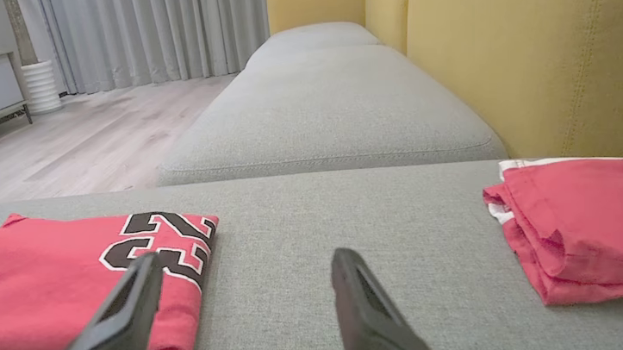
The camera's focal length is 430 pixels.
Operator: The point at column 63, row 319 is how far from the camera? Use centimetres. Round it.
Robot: 21 cm
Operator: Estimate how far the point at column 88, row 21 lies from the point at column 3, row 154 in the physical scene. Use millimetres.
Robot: 1945 mm
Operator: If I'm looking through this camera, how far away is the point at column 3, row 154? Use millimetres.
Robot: 2104 mm
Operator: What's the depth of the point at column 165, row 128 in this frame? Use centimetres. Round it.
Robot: 226 cm
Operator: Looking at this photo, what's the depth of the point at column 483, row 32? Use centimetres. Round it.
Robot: 83 cm
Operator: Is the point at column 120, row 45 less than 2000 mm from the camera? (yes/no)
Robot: no
